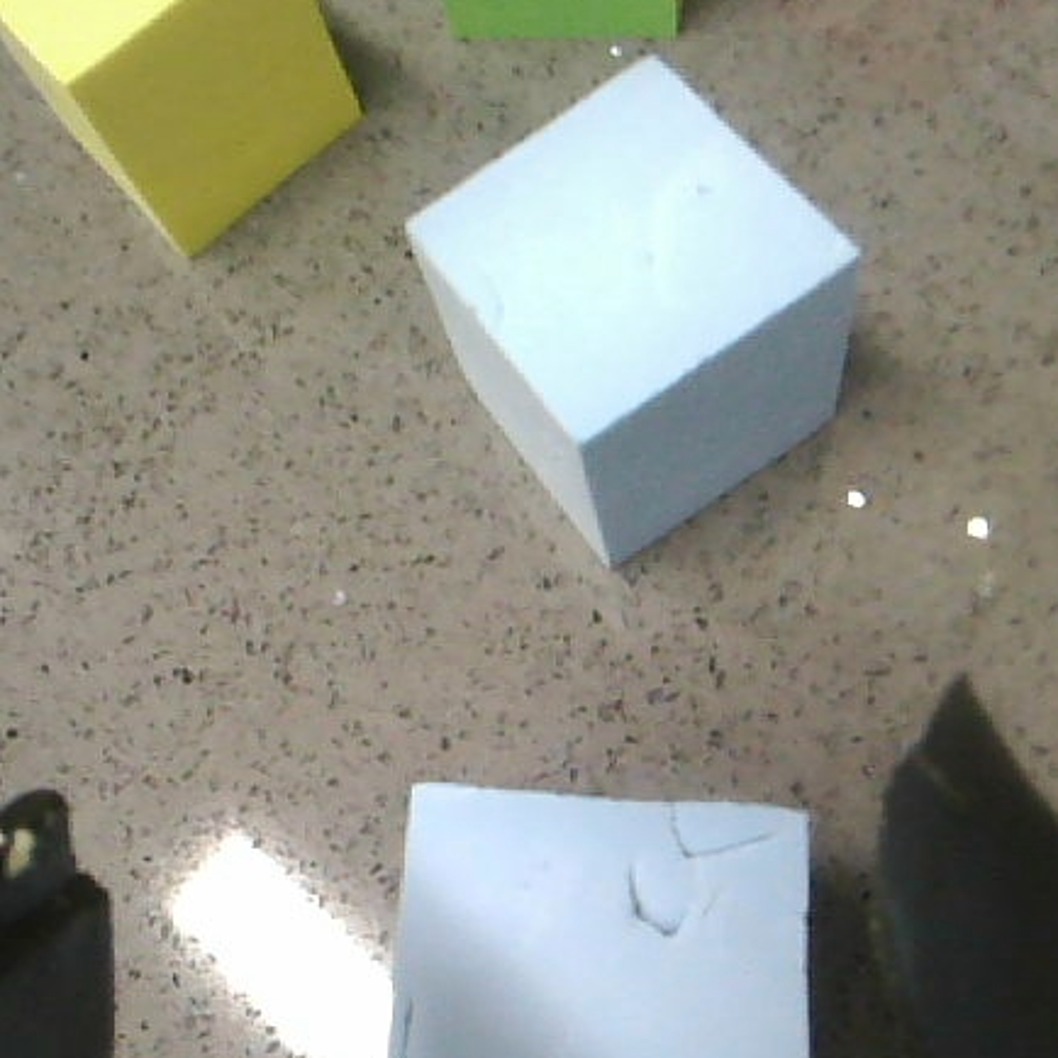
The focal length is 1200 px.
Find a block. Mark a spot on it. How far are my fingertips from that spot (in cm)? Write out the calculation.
Where the fingertips would meet: at (488, 869), depth ≈ 11.7 cm
Block: at (647, 298), depth ≈ 21.1 cm
Forward = object depth − fingertip depth = 21.1 − 11.7 = 9.4 cm
Right of the fingertips ≈ 3.0 cm
Down from the fingertips ≈ -7.4 cm
Straight-line distance = √(forward² + right² + down²) = √(9.4² + 3.0² + (-7.4)²) = 12.3 cm
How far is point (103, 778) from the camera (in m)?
0.26
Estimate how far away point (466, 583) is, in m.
0.26
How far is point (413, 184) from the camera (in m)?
0.30
